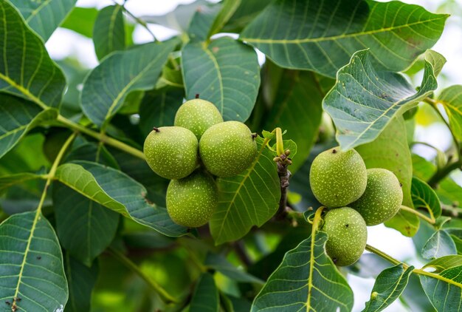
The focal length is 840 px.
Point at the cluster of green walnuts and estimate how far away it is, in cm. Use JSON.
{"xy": [198, 159], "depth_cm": 62.3}
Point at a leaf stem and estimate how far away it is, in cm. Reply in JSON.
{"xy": [142, 276], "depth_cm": 80.2}
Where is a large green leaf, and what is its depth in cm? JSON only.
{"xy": [117, 194], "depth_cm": 67.0}
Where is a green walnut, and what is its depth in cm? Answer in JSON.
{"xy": [338, 177], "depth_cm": 58.6}
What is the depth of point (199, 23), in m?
0.79
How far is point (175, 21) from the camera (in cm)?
88.3
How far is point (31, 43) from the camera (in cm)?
69.9
